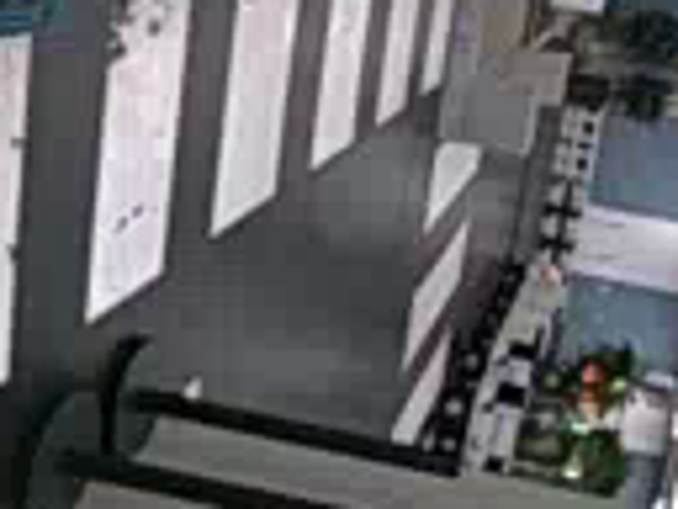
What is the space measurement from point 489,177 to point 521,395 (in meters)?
1.945

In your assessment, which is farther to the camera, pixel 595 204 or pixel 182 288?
pixel 595 204

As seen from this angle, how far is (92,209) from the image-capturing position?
2708mm

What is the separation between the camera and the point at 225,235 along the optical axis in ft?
11.842

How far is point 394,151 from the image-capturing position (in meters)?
5.737

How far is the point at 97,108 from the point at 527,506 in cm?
157.0

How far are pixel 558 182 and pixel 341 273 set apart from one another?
9689 mm

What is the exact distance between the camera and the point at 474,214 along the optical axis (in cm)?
901.4

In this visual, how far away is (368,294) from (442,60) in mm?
1444

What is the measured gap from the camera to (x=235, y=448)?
3.441 metres

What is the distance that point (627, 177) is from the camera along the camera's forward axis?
14.430m

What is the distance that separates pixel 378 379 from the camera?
6.586 m

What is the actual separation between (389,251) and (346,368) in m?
0.720

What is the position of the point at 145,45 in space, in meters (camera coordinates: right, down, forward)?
(-0.438, -0.493, 2.758)

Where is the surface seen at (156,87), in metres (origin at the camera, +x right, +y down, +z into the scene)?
(-0.427, -0.407, 2.853)

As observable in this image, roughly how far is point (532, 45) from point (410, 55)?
3.907m

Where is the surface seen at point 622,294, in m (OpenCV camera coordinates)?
(3.718, 0.523, 14.710)

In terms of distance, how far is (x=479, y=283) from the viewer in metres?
10.520

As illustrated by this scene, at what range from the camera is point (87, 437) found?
2839 mm
